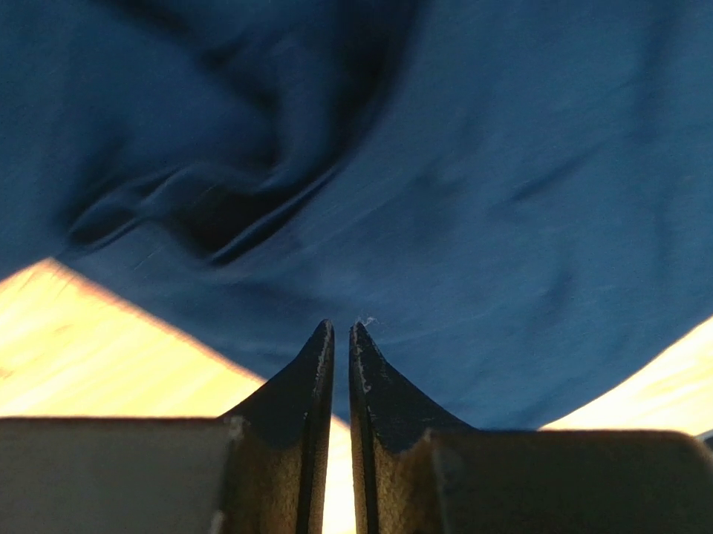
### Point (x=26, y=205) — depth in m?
Roughly 0.149 m

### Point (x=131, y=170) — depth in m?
Roughly 0.155 m

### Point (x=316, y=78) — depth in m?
Roughly 0.150 m

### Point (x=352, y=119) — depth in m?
Roughly 0.158 m

